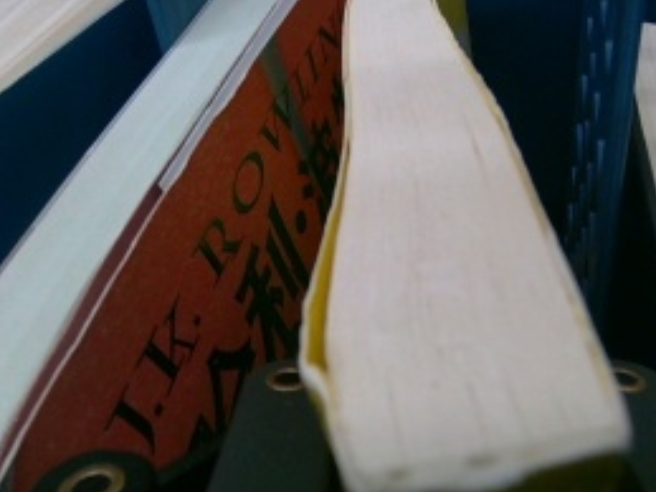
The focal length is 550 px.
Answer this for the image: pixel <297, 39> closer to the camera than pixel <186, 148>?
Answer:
no
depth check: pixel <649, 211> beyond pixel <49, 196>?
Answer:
no
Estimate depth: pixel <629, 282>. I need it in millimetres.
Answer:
101 millimetres
